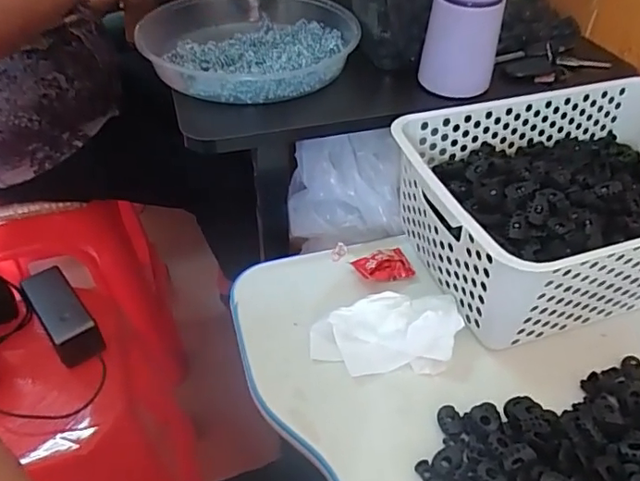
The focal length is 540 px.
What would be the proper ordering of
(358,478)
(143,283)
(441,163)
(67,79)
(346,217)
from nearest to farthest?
(358,478)
(441,163)
(346,217)
(67,79)
(143,283)

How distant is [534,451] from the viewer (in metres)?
0.346

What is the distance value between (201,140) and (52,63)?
43.3cm

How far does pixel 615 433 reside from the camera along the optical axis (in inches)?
13.91

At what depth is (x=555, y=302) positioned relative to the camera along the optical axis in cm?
40.2

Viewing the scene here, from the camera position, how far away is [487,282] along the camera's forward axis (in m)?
0.395

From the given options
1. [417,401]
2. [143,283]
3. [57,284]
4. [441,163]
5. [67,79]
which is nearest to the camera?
[417,401]

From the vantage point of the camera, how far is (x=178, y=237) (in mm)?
1425

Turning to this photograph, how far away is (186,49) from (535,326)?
0.480 m

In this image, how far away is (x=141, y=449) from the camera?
722 millimetres

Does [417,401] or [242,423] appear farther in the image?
[242,423]

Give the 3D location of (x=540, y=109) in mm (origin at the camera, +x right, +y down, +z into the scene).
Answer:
(221, -131, 543)

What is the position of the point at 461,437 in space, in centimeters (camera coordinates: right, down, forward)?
(9.9, 13.8, 37.7)

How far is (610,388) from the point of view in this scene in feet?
1.314

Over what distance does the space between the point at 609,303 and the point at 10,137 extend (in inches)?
30.76

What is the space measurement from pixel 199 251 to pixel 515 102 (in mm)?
1047

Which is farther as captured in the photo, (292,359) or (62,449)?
(62,449)

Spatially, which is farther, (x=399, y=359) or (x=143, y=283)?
(x=143, y=283)

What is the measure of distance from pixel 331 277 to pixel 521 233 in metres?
0.176

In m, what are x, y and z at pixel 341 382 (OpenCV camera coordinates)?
(0.017, 0.110, 0.418)

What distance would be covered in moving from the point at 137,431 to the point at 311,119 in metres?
0.464

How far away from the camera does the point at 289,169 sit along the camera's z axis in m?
0.639

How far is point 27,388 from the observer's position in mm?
666
